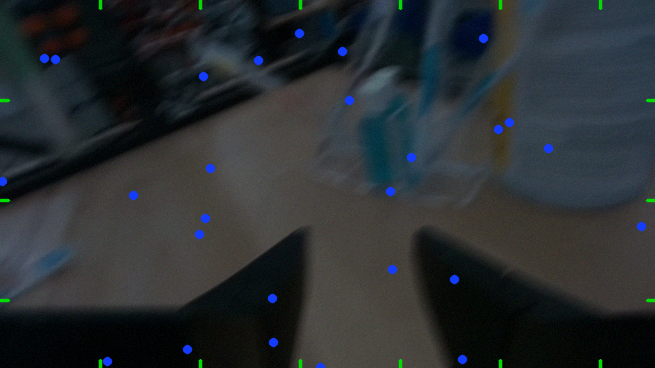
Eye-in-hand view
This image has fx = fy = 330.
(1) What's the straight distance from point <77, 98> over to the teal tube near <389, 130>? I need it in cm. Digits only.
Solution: 281.4
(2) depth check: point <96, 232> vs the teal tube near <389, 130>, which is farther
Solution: point <96, 232>
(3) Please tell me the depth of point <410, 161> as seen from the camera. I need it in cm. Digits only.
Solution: 28.6
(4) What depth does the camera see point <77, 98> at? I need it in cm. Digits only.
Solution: 232.2
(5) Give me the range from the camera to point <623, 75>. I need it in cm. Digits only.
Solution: 17.1
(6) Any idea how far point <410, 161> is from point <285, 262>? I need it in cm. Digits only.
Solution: 22.6
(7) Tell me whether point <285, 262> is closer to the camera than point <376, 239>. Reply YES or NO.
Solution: YES
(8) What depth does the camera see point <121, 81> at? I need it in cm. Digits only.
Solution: 52.4
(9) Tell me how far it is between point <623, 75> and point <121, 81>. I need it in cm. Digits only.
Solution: 61.1
